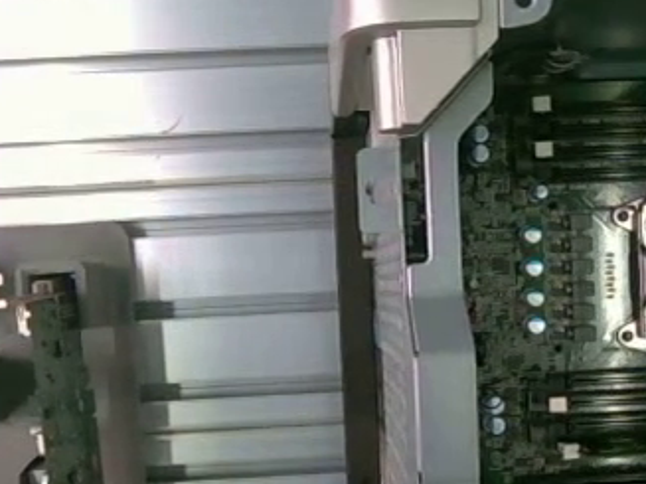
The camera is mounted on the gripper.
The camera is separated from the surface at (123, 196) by 0.380m.
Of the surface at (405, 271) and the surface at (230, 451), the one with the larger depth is the surface at (230, 451).
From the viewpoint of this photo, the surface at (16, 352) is 0.371m away.
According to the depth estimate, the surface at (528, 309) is 0.357m from the camera.
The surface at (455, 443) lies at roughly 0.207m from the camera.
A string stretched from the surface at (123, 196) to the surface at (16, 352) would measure 0.090m.
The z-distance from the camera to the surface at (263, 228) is 0.379m.
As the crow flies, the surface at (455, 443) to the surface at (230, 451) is 0.192m.
